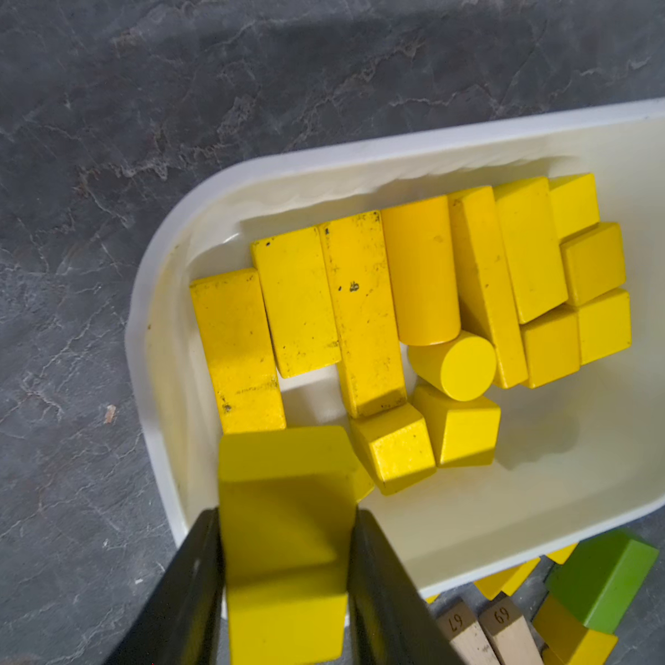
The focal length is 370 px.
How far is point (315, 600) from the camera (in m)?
0.089
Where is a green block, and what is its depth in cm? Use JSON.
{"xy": [597, 580], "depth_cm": 23.3}
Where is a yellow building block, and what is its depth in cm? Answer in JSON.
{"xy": [228, 298], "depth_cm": 15.8}
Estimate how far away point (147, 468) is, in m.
0.185
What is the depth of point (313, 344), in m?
0.170
